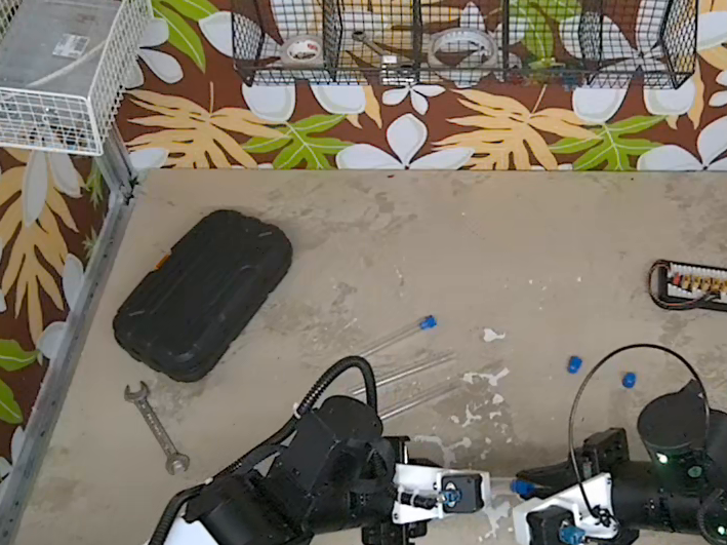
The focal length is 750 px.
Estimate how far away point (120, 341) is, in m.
0.989
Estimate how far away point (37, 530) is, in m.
0.877
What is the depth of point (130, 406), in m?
0.972
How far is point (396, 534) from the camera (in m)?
0.689
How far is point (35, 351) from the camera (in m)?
1.027
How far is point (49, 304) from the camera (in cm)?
106.2
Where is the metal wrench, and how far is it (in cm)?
(176, 463), 92.0 cm
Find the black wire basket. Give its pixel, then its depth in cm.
(537, 4), 100.4 cm
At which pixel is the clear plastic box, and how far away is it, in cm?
(55, 42), 87.5 cm
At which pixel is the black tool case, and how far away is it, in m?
(204, 295), 1.005 m
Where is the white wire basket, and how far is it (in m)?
(41, 51), 0.873 m
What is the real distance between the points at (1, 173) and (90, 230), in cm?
25.6
